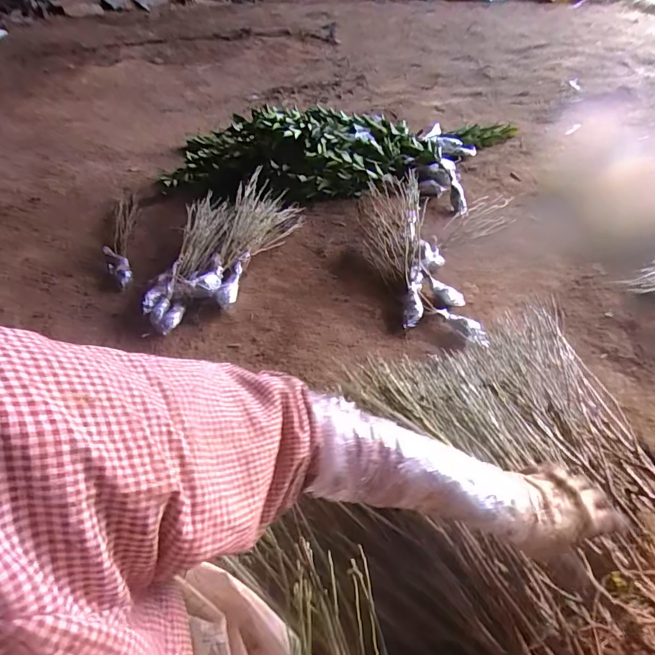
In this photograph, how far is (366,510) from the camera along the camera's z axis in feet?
1.961

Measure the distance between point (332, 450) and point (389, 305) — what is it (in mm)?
975

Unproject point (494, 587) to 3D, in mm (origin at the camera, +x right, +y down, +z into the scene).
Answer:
(183, 285, 475)

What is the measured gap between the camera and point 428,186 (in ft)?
5.639

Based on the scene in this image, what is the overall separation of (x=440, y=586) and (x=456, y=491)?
247mm

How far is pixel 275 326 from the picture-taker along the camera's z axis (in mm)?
1275

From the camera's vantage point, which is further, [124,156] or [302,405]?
[124,156]

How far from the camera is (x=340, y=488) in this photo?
37.8 cm

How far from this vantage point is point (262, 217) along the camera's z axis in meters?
1.429

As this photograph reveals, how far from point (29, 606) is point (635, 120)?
286.6cm

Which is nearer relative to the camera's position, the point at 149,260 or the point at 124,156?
the point at 149,260

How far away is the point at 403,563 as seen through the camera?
0.570 m

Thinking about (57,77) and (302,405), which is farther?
(57,77)

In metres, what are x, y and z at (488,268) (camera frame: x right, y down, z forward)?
(0.539, -0.198, 1.447)

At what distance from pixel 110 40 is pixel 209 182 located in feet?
4.532

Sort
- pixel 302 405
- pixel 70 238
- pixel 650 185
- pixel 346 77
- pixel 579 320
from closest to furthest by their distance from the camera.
pixel 302 405 < pixel 579 320 < pixel 70 238 < pixel 650 185 < pixel 346 77

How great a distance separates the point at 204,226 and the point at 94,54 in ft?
5.174

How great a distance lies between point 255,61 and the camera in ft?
7.616

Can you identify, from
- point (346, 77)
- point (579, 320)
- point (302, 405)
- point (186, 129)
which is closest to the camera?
point (302, 405)

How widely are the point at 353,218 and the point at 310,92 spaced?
1021 mm

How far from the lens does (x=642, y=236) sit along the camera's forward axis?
159.0cm

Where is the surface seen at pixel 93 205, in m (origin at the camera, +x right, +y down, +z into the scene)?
(-0.830, -0.434, 1.531)

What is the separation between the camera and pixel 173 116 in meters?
2.145
